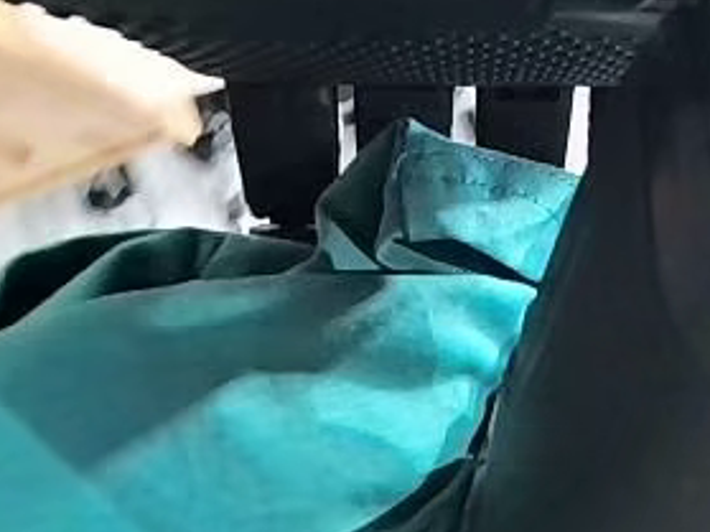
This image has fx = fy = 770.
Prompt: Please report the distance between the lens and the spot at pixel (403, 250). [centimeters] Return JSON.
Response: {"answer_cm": 11.1}

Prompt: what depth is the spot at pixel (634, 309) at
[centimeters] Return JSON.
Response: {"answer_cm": 6.4}

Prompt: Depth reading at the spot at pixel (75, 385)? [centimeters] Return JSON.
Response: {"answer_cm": 10.9}

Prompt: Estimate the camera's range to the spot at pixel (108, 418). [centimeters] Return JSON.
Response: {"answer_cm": 10.8}

